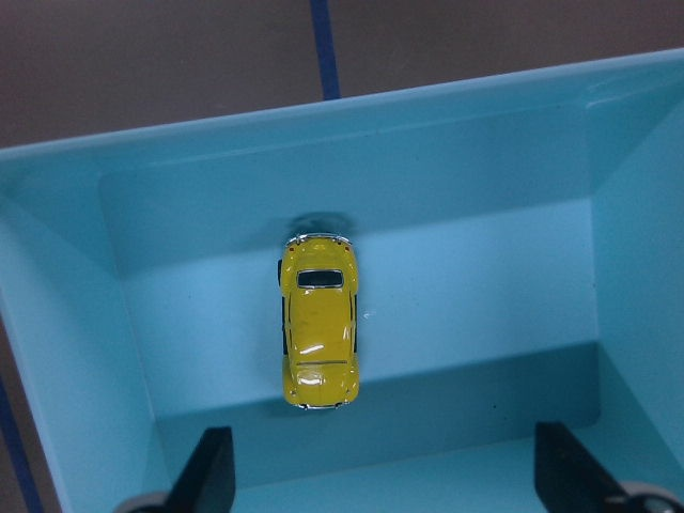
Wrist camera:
Input: Estimate the distance between the fingertips and the car at <316, 267>.
[A] 271 millimeters [B] 548 millimeters [C] 134 millimeters
Output: C
